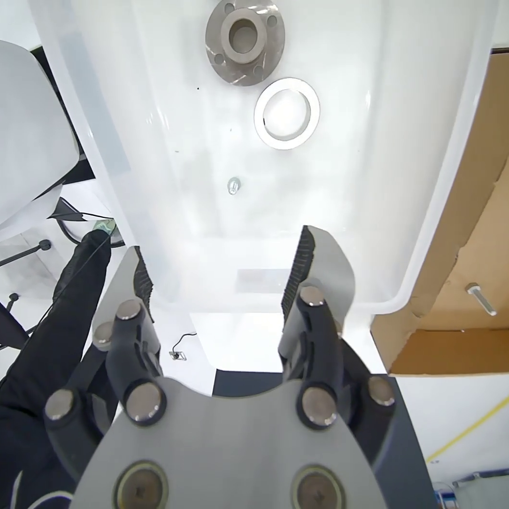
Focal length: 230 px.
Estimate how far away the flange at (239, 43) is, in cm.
16.3
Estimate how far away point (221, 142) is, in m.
0.21
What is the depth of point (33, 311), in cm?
170.7
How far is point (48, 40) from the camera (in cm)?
10.5
